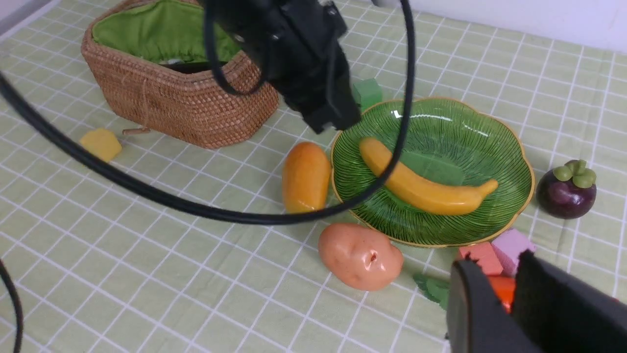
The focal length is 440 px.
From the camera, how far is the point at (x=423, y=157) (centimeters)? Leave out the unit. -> 62.2
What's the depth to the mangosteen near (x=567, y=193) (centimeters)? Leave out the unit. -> 51.3
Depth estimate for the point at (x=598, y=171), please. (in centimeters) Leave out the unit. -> 58.9
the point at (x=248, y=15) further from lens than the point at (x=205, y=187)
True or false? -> false
